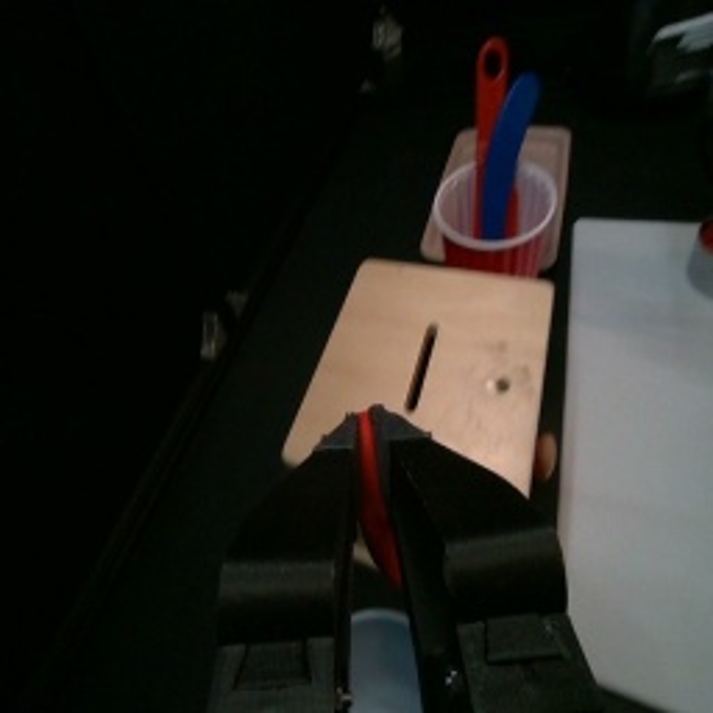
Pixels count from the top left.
the blue knife at 511,140 camera distance: 381 mm
camera-to-spot at pixel 675,343 distance: 359 mm
distance camera to the spot at pixel 213,318: 505 mm
the spot at pixel 229,369 ↔ the blue knife at 511,140 distance: 343 mm
depth order the spot at pixel 226,385 vs the spot at pixel 304,408 - farther: the spot at pixel 226,385
